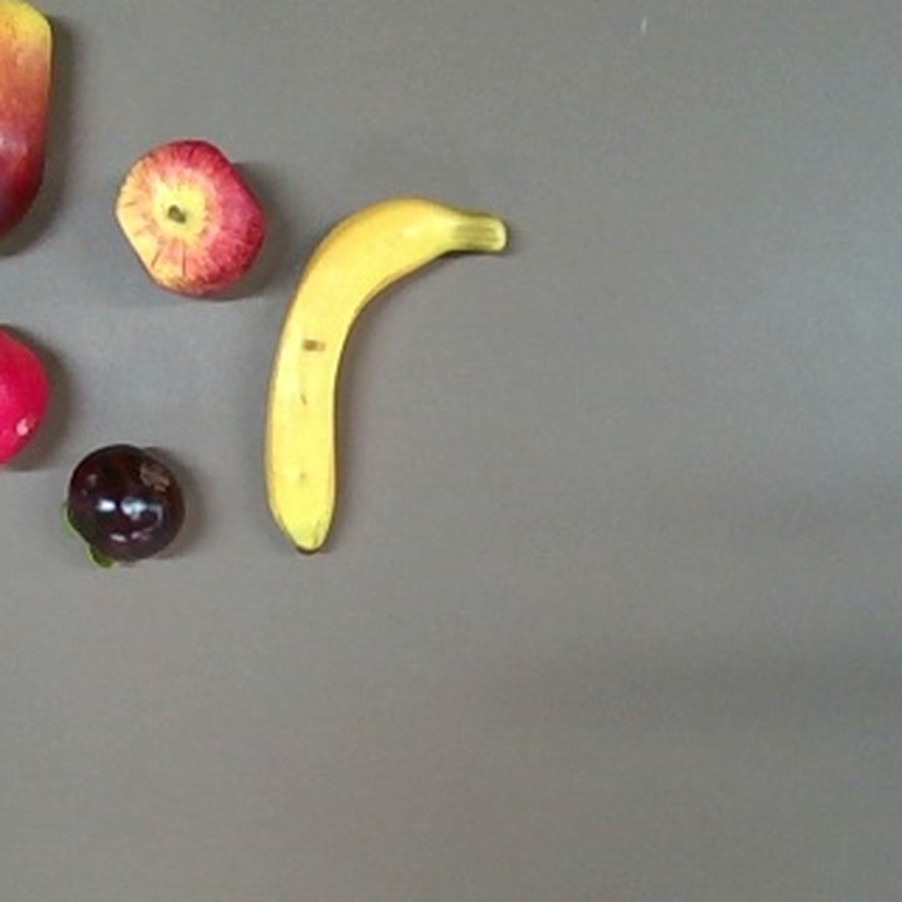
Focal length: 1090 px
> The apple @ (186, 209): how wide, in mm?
Approximately 61 mm
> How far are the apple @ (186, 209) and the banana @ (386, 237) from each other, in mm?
Approximately 98 mm
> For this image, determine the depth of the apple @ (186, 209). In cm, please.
Approximately 50.9 cm
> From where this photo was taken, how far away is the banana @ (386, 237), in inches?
Approximately 20.9 in
